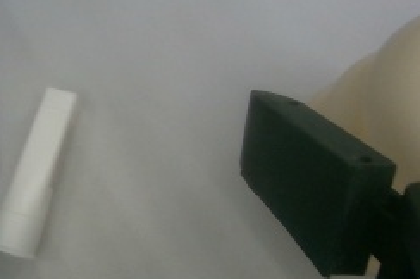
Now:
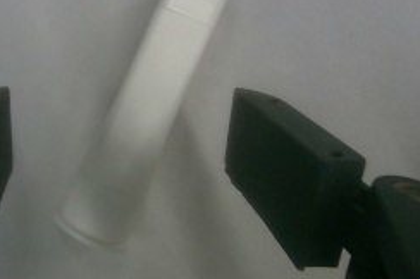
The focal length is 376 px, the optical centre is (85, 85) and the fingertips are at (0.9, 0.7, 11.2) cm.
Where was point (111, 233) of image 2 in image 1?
[34, 250]
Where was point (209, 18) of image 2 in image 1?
[68, 107]
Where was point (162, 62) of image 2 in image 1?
[43, 137]
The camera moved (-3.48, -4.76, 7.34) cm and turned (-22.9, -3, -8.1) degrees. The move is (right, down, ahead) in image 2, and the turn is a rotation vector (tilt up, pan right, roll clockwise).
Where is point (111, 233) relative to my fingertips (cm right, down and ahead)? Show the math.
Match in image 1: (34, 250)
Lens distortion: small
Corrected for the turn = (34, 250) rotated by (22.9, 3, 8.1) degrees = (47, 84)
Disparity in y = 84 - 233 = -149 px
Pixels from centre = 84 - 85 = -1 px
Depth = (focal length * move down - pixels from centre * move ahead) / disparity = (376 * (-4.76) - (-1) * 7.34) / (-149) = (-1789.76 - (-7.34)) / (-149) = -1782.42 / (-149) = 12.0 cm
Right of the camera = (x - centre x) * depth / focal length = (111 - 85) * 12.0 / 376 = 0.8 cm
Down from the camera = (y - centre y) * depth / focal length = (233 - 85) * 12.0 / 376 = 4.7 cm
From the fingertips = (right, down, depth) - fingertips = (0.8, 4.7, 12.0) - (0.9, 0.7, 11.2) = (-0.1, 4.0, 0.8) cm
Would the fingertips close on that exact spot? no
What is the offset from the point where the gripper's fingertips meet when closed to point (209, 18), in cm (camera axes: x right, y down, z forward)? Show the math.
Match in image 1: (68, 107)
Lens distortion: small
Corrected for the turn = (68, 107) rotated by (22.9, 3, 8.1) degrees = (96, -49)
Disparity in x = 96 - 209 = -113 px
Pixels from centre = 96 - 85 = 11 px
Depth = (focal length * move right - pixels from centre * move ahead) / disparity = (376 * (-3.48) - 11 * 7.34) / (-113) = (-1308.48 - 80.74) / (-113) = -1389.22 / (-113) = 12.3 cm
Right of the camera = (x - centre x) * depth / focal length = (209 - 85) * 12.3 / 376 = 4.1 cm
Down from the camera = (y - centre y) * depth / focal length = (18 - 85) * 12.3 / 376 = -2.2 cm
From the fingertips = (right, down, depth) - fingertips = (4.1, -2.2, 12.3) - (0.9, 0.7, 11.2) = (3.2, -2.9, 1.1) cm
Would the fingertips close on that exact spot? no
